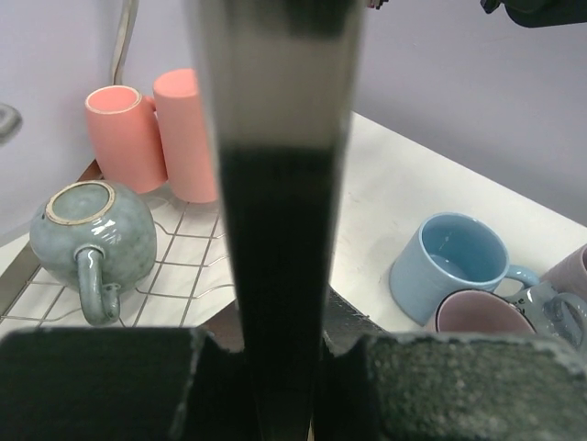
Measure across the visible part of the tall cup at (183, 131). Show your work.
True span ≈ 14.6 cm
Edges: (173, 71), (195, 202)
Span in pixels = √((195 − 173)² + (202 − 71)²) = 133 px
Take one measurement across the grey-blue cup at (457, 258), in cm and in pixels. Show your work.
True span ≈ 12.2 cm
Edges: (390, 283), (502, 243)
Span in pixels = √((502 − 390)² + (283 − 243)²) = 119 px
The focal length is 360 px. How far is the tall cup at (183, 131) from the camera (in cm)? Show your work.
Depth = focal length × true span / span in pixels = 360 × 14.6 / 133 = 39.5 cm
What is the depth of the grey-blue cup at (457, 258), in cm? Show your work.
Depth = focal length × true span / span in pixels = 360 × 12.2 / 119 = 36.9 cm
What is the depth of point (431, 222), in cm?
38.1
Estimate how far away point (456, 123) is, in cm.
59.2
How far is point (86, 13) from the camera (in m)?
0.39
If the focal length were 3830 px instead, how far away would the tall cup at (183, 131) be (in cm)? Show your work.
Depth = focal length × true span / span in pixels = 3830 × 14.6 / 133 = 420.4 cm
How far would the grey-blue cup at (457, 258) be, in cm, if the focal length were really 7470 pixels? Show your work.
Depth = focal length × true span / span in pixels = 7470 × 12.2 / 119 = 765.8 cm
